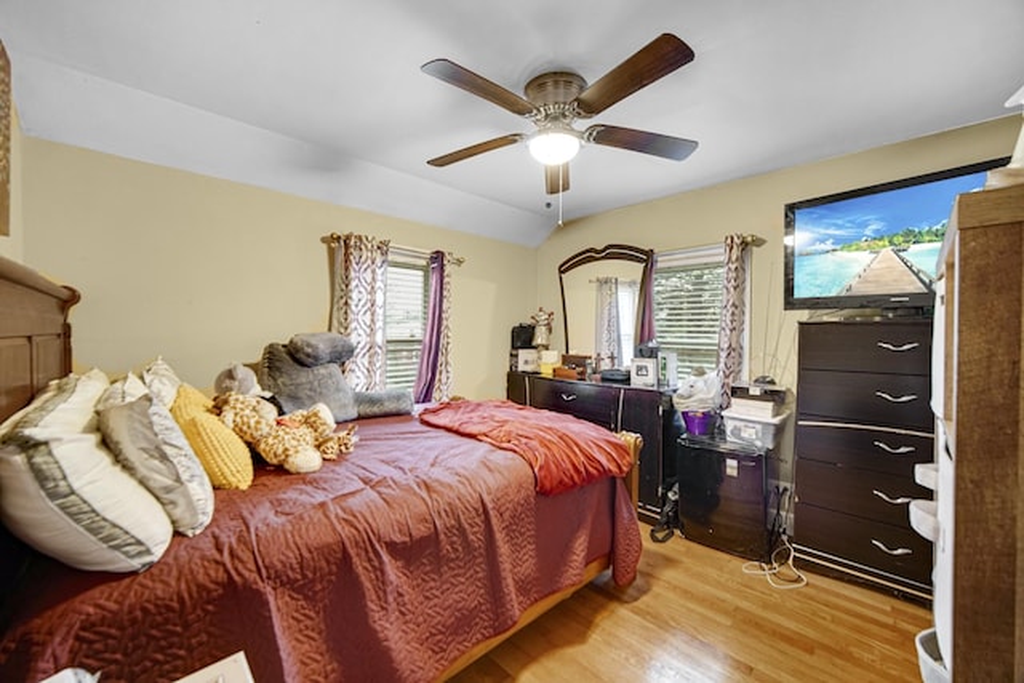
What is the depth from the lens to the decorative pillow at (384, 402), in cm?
282.4
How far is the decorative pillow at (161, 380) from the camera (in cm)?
166.6
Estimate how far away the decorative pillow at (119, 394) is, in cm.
133.1
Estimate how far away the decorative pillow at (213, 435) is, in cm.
145.6
